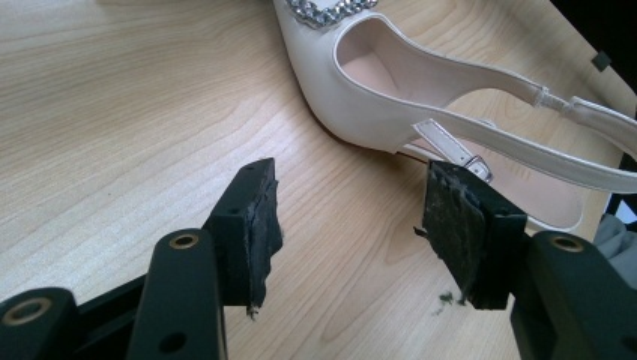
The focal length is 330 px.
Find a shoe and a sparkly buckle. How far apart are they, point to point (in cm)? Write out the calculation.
Shoe: pixel (356, 101), depth ≈ 18.3 cm
Sparkly buckle: pixel (317, 18), depth ≈ 19.2 cm
Difference in the image plane ≈ 5.5 cm
Depth difference = 19.2 − 18.3 = 0.9 cm
Total distance = √(difference in the image plane² + depth difference²) = √(5.5² + 0.9²) = 5.6 cm
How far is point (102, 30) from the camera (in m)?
0.181
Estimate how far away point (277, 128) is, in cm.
20.1
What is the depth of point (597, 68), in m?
0.425
